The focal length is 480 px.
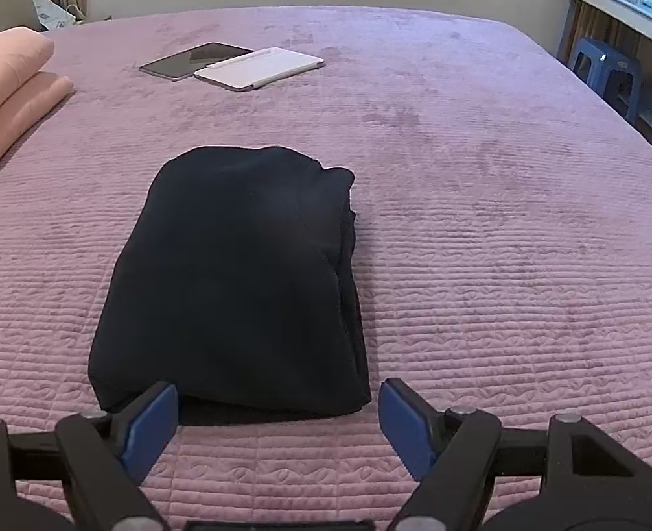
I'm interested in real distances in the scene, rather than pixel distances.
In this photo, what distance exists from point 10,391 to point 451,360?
1.378 feet

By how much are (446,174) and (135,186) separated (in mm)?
447

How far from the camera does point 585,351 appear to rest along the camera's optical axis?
1.435 ft

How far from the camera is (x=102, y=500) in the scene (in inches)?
2.31

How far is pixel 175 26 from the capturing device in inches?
53.55

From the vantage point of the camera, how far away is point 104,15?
206.1 centimetres

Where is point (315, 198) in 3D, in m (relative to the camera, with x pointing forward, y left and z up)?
(0.471, 0.009, 0.066)

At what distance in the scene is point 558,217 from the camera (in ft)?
2.015

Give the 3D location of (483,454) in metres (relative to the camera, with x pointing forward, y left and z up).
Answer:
(0.076, -0.028, -0.032)

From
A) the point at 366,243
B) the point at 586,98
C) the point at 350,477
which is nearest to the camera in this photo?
the point at 350,477

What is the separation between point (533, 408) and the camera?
0.388 metres

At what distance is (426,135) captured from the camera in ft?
2.536

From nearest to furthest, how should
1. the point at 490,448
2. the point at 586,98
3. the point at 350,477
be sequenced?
1. the point at 490,448
2. the point at 350,477
3. the point at 586,98

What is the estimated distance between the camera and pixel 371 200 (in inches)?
24.29

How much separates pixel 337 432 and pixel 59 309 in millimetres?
323

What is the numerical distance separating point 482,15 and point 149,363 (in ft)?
7.857

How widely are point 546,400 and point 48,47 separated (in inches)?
43.51

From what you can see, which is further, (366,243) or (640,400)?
(366,243)

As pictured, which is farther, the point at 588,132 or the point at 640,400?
the point at 588,132

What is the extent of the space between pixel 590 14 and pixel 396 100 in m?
1.915

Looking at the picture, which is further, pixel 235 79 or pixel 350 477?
pixel 235 79

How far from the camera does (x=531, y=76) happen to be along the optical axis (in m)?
1.079

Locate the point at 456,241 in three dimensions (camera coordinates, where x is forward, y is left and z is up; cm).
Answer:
(55.9, -15.5, 2.8)
